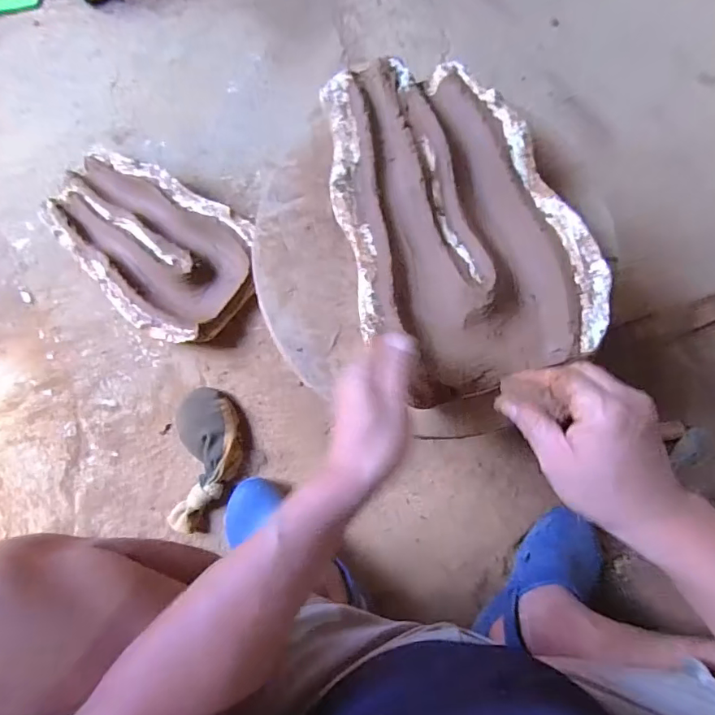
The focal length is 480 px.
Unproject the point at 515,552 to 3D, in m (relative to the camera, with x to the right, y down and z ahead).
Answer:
(0.247, 0.311, 0.749)

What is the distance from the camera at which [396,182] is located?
0.515 m

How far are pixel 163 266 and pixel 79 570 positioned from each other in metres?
0.513

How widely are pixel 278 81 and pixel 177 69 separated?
0.587 feet

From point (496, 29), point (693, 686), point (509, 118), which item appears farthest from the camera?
point (496, 29)

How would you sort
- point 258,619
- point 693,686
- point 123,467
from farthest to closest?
point 123,467, point 693,686, point 258,619

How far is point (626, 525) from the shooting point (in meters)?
0.332

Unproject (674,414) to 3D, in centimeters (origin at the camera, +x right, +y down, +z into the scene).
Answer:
(56.9, 10.9, 89.7)

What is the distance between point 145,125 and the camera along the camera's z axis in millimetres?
870

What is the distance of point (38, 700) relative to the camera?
0.295 metres

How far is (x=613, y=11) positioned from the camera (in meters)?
0.976

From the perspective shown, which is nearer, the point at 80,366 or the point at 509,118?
the point at 509,118

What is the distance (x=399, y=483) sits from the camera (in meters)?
0.771

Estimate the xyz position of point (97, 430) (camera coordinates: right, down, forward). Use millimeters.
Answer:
(-418, 119, 746)

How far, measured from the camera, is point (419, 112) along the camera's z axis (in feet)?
1.694

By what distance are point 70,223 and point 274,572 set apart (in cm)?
70.1

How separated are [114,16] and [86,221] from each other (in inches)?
16.21

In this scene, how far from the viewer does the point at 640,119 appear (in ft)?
3.195

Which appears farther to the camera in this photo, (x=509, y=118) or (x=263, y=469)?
(x=263, y=469)

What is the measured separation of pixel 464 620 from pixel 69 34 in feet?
3.921

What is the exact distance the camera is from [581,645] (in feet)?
1.829

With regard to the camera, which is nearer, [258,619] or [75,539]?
[258,619]

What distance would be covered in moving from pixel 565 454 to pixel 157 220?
69.0 centimetres
